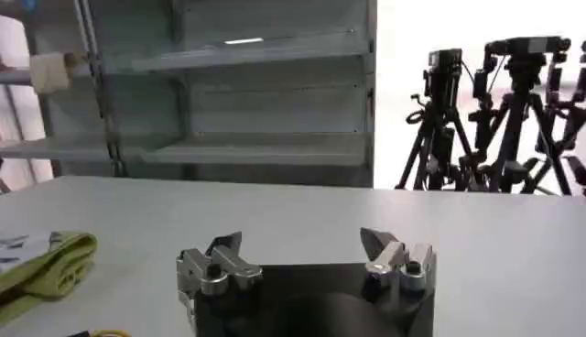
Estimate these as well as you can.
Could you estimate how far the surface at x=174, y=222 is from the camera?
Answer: Roughly 18.9in.
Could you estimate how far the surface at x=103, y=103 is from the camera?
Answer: Roughly 43.6in.
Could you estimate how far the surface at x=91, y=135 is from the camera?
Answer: Roughly 67.6in.
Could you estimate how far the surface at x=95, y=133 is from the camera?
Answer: Roughly 68.4in.
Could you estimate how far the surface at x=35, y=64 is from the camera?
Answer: Roughly 49.9in.
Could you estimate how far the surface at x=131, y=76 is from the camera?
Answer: Roughly 47.8in.
